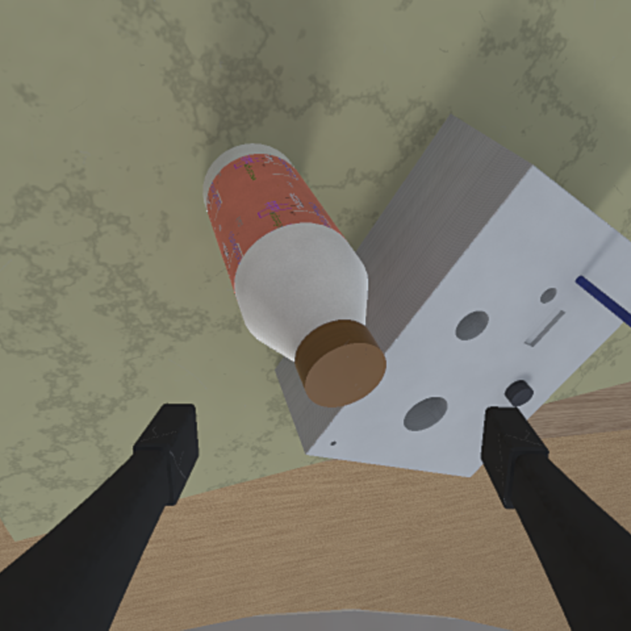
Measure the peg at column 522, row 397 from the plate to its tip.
9mm
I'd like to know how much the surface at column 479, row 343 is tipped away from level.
1 degree
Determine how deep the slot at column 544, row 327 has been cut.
3mm
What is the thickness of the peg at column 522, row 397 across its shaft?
17mm
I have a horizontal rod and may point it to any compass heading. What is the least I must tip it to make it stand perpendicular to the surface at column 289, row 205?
0 degrees
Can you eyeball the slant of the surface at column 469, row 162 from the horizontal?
90 degrees
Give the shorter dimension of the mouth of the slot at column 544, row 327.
12mm
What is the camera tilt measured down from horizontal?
48 degrees
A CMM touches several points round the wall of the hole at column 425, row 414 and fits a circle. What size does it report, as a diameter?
32mm
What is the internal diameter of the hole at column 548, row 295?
12mm
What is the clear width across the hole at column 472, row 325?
22mm
